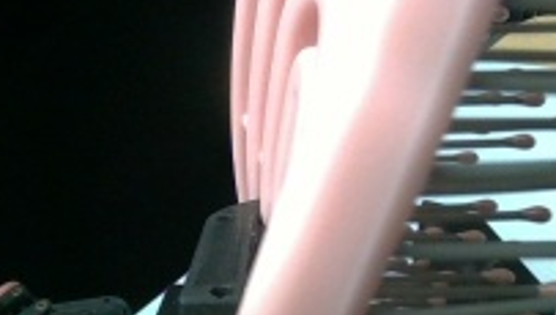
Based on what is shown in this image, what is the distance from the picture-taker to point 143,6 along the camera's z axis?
0.98 meters

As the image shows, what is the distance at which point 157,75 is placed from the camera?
1011mm

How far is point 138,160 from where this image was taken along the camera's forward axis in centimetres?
102.8

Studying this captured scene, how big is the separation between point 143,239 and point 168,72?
0.979 ft

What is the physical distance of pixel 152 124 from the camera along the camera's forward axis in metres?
1.03

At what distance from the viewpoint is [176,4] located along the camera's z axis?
999mm

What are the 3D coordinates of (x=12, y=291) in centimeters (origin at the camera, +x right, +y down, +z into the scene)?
(-13.7, 7.0, 30.2)

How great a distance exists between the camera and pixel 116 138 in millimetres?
1004

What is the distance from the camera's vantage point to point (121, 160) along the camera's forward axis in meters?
1.02

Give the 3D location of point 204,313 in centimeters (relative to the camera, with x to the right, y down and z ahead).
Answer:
(-1.0, 2.0, 7.6)

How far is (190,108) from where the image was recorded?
1.05m

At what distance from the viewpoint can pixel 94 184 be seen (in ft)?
3.30

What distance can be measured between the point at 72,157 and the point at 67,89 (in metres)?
0.11

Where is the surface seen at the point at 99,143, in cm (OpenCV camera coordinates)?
(-29.4, -2.1, 99.5)
